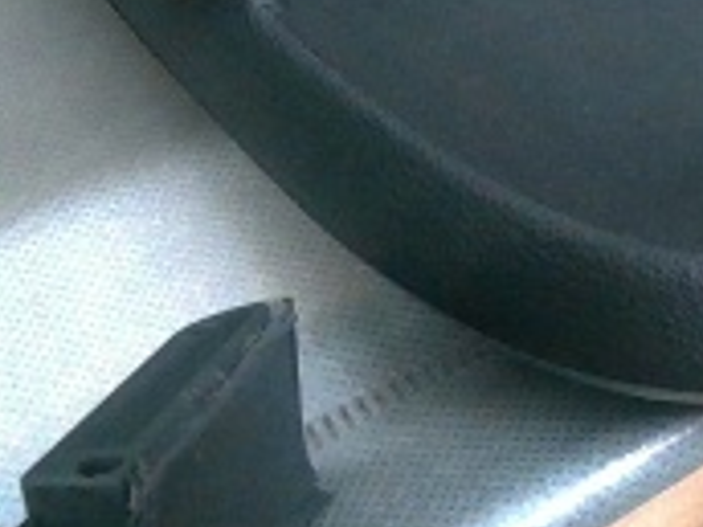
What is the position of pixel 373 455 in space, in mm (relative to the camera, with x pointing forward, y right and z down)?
(105, 3, 23)

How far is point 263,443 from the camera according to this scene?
0.268 feet

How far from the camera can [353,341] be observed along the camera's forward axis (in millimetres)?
115

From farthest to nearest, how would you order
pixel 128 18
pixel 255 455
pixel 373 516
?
pixel 128 18 → pixel 373 516 → pixel 255 455

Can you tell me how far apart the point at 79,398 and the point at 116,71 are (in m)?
0.056

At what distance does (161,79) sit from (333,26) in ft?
0.170

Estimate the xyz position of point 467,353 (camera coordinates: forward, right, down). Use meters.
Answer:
(0.111, 0.015, 0.011)

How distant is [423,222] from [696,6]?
4.3 centimetres

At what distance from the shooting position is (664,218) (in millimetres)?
82

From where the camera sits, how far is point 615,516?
0.321 ft

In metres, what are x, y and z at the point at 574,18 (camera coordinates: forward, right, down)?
(0.100, 0.025, -0.028)

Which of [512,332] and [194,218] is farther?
[194,218]

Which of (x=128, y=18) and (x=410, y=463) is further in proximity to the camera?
(x=128, y=18)

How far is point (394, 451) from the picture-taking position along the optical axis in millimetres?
105

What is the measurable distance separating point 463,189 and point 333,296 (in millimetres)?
37

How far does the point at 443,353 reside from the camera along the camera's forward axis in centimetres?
11.2

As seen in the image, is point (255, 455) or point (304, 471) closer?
point (255, 455)

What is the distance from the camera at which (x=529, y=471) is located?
0.099 m

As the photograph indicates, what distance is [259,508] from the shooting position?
81 millimetres

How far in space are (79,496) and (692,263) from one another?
0.054 metres

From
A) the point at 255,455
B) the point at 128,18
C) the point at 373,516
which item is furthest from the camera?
the point at 128,18

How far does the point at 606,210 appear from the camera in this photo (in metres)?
0.084

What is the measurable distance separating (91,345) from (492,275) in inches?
2.32
